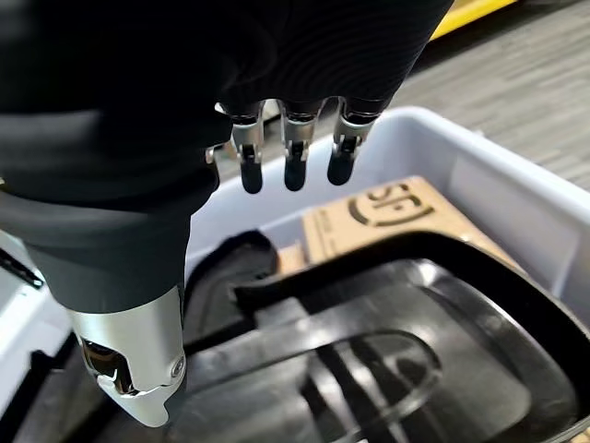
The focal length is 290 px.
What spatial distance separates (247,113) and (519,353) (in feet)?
0.639

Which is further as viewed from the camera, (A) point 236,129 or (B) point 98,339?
(A) point 236,129

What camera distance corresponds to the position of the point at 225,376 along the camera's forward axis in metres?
0.204

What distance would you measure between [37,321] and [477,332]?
42.7cm

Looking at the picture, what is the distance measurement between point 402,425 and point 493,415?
0.045 m

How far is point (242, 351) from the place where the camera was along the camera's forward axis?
212 millimetres

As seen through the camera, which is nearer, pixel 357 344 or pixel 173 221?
pixel 173 221

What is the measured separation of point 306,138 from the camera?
0.152m

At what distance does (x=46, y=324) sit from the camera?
339 mm

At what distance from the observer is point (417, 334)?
183 mm

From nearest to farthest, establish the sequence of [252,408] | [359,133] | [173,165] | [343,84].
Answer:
[173,165]
[343,84]
[359,133]
[252,408]

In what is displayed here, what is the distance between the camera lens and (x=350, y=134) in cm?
14.0

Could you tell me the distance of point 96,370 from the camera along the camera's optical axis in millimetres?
80

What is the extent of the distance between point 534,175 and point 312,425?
0.234 m

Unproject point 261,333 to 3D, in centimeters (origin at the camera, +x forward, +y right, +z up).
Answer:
(21.6, -1.4, -7.3)

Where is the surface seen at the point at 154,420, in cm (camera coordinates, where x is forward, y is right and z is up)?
(9.7, -4.2, -6.1)

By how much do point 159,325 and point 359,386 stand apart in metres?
0.141

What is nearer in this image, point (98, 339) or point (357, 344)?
point (98, 339)

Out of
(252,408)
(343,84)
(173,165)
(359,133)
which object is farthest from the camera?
(252,408)

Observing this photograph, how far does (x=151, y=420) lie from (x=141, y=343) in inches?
1.47

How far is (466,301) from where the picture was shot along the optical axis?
192 millimetres

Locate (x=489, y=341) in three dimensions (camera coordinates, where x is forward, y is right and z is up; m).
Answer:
(0.171, 0.122, -0.062)

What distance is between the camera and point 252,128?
142mm
